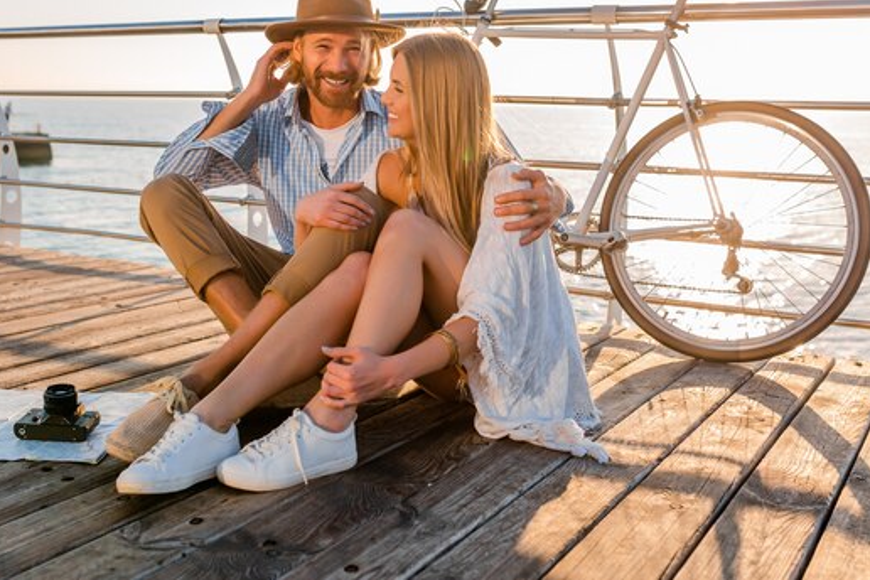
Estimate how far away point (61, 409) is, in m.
1.78
